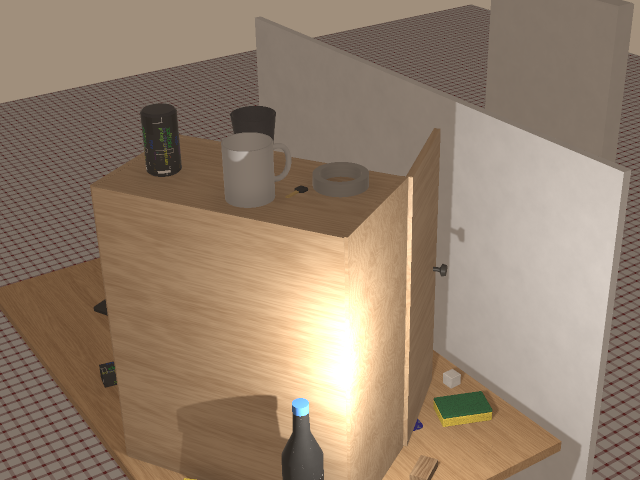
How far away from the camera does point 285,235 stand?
1708mm

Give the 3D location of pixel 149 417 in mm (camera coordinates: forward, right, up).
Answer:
(2061, -343, -357)

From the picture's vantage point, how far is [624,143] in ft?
18.05

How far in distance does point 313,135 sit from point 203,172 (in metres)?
0.96

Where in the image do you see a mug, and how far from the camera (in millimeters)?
[251,169], 1733 millimeters

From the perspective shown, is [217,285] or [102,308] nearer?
[217,285]

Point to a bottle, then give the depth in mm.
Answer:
(302, 448), 1812 mm

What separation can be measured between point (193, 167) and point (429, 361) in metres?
0.73

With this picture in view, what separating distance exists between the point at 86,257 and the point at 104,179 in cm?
267.9

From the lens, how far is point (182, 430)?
6.669 ft

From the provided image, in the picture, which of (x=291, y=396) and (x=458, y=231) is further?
(x=458, y=231)

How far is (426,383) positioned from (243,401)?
20.98 inches

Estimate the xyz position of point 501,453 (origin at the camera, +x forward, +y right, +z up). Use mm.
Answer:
(2127, 377, -443)

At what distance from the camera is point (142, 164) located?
1.94 m

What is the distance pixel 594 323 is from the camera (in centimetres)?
209.4

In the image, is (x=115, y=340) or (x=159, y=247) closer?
(x=159, y=247)

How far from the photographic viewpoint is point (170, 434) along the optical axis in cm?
205.4

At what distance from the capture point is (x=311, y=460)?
1818mm

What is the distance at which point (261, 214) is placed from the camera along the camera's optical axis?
1.74m
